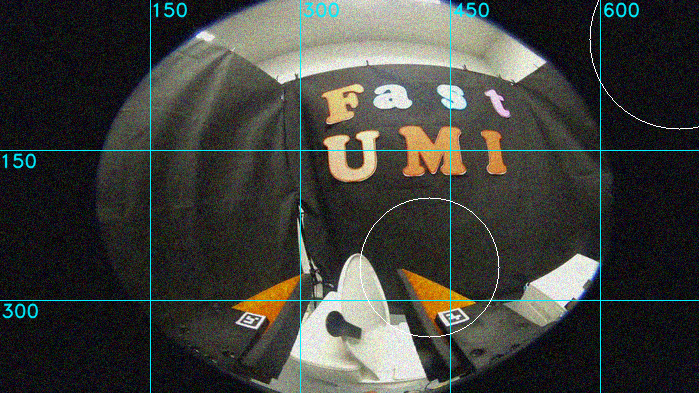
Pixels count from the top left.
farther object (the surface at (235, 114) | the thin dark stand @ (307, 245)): the thin dark stand @ (307, 245)
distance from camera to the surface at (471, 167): 0.936 metres
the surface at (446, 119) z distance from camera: 0.930 metres
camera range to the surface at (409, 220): 1.065 metres
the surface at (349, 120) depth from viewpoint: 1.055 metres
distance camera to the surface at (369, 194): 1.105 metres
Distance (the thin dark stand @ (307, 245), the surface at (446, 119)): 1.469 metres
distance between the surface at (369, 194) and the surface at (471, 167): 0.687 metres
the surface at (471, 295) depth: 1.021 metres
